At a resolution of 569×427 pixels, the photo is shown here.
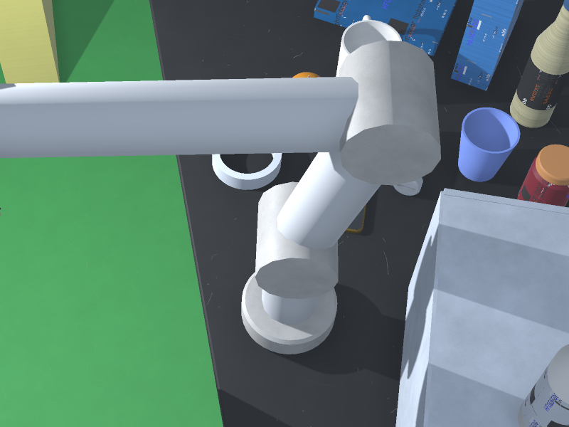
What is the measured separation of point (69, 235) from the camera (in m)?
2.168

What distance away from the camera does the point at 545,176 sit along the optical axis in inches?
48.38

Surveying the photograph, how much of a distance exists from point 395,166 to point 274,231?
8.14 inches

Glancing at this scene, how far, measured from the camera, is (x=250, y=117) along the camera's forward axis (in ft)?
2.767

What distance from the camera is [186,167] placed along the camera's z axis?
4.328ft

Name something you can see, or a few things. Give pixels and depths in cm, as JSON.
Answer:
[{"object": "jar", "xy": [548, 177], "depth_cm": 122.8}]

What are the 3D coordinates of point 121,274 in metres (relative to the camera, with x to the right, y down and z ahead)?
(-0.360, 0.135, 2.121)

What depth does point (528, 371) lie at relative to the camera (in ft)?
3.083

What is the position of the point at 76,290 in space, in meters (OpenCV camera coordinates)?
(-0.455, 0.169, 2.092)

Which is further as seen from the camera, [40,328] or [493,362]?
[40,328]

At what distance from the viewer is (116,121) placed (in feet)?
2.779

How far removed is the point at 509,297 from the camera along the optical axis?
98.5 cm

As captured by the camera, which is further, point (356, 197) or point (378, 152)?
point (356, 197)

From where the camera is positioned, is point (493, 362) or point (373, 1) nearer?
point (493, 362)

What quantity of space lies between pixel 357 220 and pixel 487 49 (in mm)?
322

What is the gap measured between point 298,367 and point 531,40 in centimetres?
67.1

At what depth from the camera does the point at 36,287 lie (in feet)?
6.858

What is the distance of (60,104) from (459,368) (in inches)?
17.90
